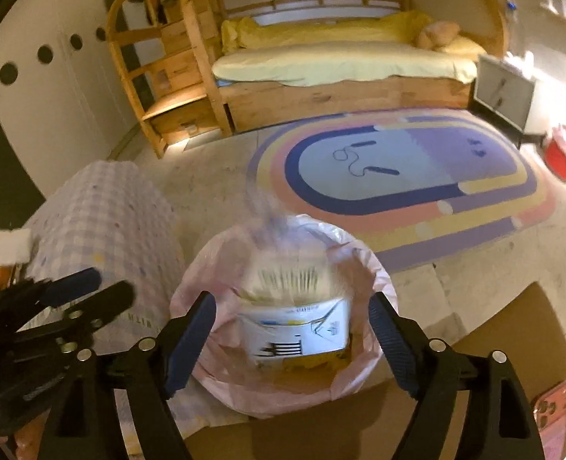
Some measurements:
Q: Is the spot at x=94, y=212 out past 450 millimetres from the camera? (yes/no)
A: No.
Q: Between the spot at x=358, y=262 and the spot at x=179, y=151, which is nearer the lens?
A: spot at x=358, y=262
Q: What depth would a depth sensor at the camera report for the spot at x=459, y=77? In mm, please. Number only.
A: 890
